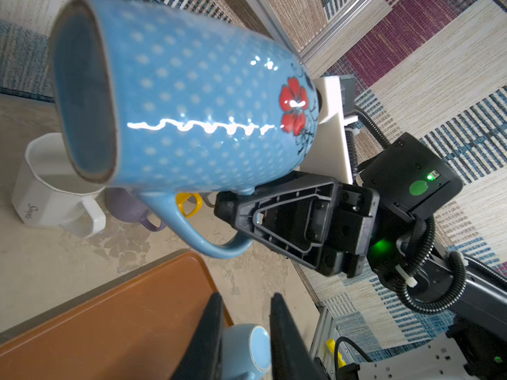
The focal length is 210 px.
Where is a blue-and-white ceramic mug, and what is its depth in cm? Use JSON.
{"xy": [187, 102], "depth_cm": 6.7}
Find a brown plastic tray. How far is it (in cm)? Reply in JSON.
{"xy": [123, 335], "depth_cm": 29.6}
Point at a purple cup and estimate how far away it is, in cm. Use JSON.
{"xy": [121, 210], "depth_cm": 36.1}
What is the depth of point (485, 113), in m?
0.541
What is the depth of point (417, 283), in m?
0.218
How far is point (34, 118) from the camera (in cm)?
35.7
